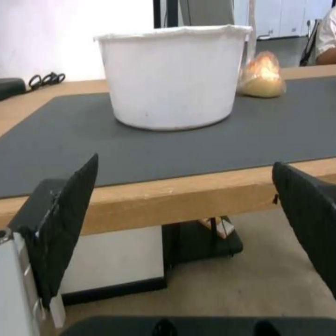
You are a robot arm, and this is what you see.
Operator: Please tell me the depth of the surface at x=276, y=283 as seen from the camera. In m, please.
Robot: about 1.108 metres
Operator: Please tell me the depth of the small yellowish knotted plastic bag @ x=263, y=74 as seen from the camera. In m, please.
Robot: about 0.434 metres
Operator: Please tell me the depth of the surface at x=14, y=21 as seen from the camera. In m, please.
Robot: about 0.690 metres
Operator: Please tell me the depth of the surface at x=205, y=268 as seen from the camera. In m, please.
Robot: about 1.190 metres
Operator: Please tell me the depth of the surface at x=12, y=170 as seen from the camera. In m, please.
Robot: about 0.243 metres
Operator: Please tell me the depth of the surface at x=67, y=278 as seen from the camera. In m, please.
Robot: about 1.023 metres
